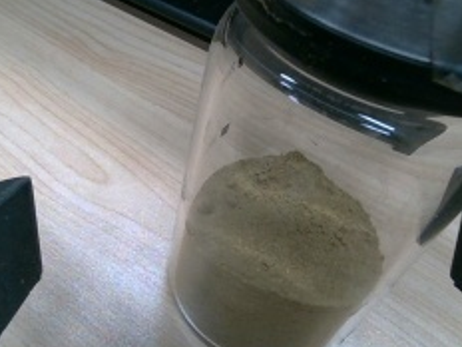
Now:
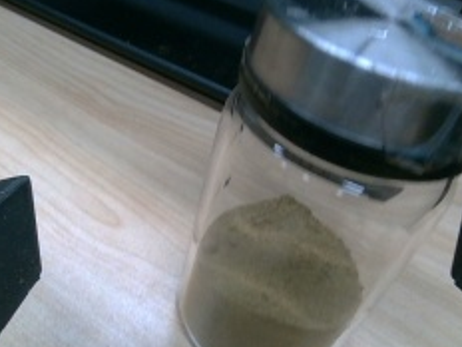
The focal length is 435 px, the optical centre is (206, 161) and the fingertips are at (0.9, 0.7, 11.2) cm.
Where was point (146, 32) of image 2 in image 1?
out of view
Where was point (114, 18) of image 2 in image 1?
out of view
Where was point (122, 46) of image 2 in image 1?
out of view
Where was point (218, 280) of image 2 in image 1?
[211, 245]
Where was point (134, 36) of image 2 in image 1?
out of view
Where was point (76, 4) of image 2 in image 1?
out of view
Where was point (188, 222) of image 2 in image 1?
[182, 178]
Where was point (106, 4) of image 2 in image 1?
out of view
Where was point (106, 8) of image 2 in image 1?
out of view
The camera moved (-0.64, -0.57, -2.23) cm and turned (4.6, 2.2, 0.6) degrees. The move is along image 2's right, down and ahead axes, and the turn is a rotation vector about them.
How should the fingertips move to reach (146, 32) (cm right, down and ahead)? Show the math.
Match in image 1: out of view, so can't triangulate
Depth ≈ 29.7 cm
Right of the camera = (x − centre x) × depth ÷ focal length = (146 − 206) × 29.7 ÷ 435 = -4.1 cm
Down from the camera = (y − centre y) × depth ÷ focal length = (32 − 161) × 29.7 ÷ 435 = -8.8 cm
Offset = (right, down, depth) − fingertips = (-4.1, -8.8, 29.7) − (0.9, 0.7, 11.2) = (-5.0, -9.5, 18.5) cm
Between the fingers? no
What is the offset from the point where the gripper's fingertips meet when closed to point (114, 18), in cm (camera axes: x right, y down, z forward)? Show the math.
Match in image 1: out of view, so can't triangulate
Depth ≈ 30.3 cm
Right of the camera = (x − centre x) × depth ÷ focal length = (114 − 206) × 30.3 ÷ 435 = -6.4 cm
Down from the camera = (y − centre y) × depth ÷ focal length = (18 − 161) × 30.3 ÷ 435 = -10.0 cm
Offset = (right, down, depth) − fingertips = (-6.4, -10.0, 30.3) − (0.9, 0.7, 11.2) = (-7.3, -10.7, 19.1) cm
Between the fingers? no
